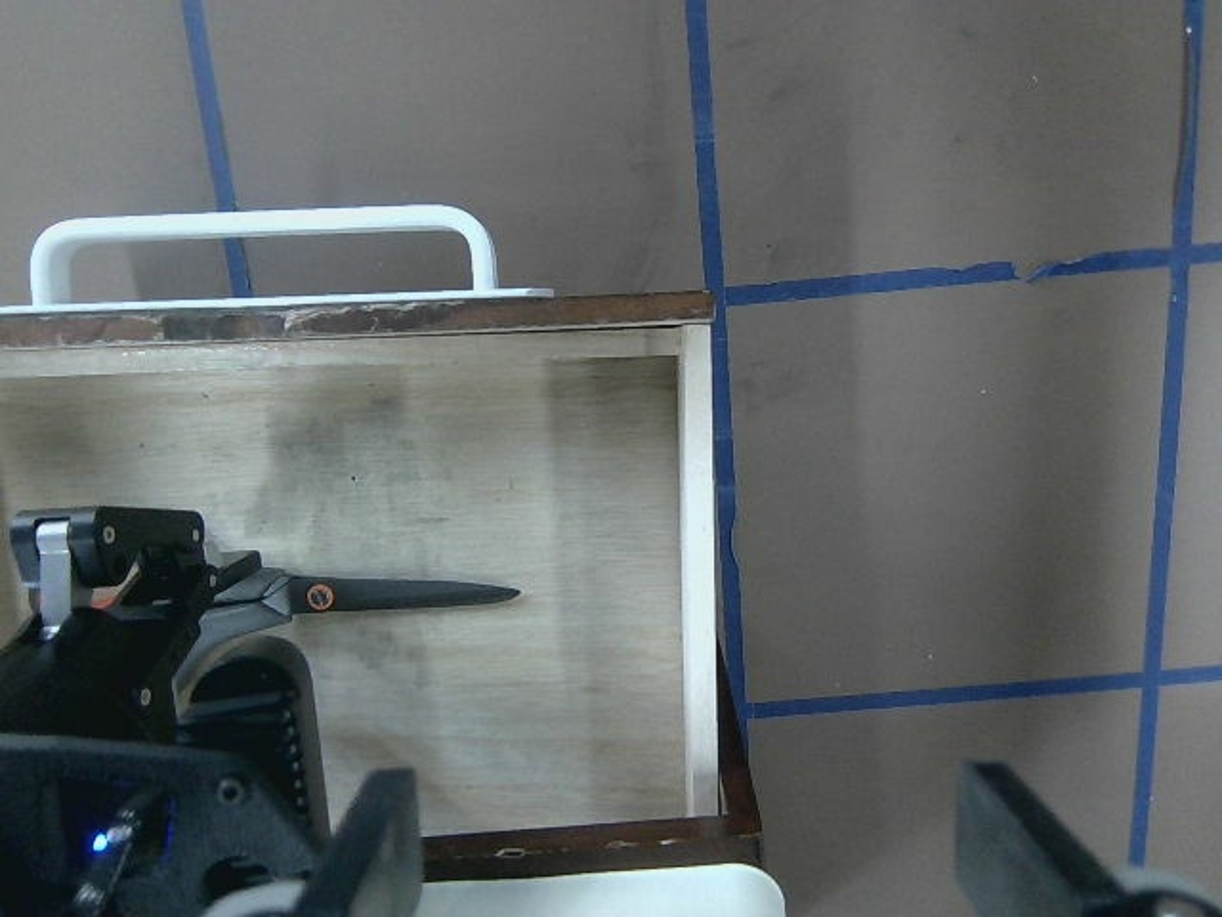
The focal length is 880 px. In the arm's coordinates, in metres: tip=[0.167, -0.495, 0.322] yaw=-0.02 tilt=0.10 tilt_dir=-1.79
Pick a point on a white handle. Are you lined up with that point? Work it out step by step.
White handle: at (52, 253)
Spot straight below the gripper: (655, 504)
Gap right in the picture ≈ -0.218 m
Gap up in the picture ≈ 0.104 m
Picture right, in the arm's axes = (cos(yaw), sin(yaw)) = (cos(-0.02), sin(-0.02)) = (1.000, -0.020)
Picture up, in the arm's axes = (-sin(yaw), cos(yaw)) = (0.020, 1.000)
Move = gap right × picture right + gap up × picture up = -0.218 × (1.000, -0.020) + 0.104 × (0.020, 1.000) = (-0.216, 0.108) m
Target = tip + move = (0.167, -0.495) + (-0.216, 0.108) = (-0.049, -0.387) m
Length of the move = √((-0.216)² + 0.108²) = 0.241 m
Lined up (within 0.02 m)? 0.241 ≥ 0.02, so no
